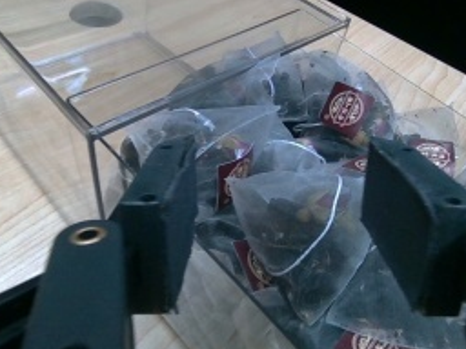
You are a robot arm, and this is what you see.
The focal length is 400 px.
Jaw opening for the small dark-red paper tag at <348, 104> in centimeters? 1.8
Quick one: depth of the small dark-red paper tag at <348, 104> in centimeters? 17.8
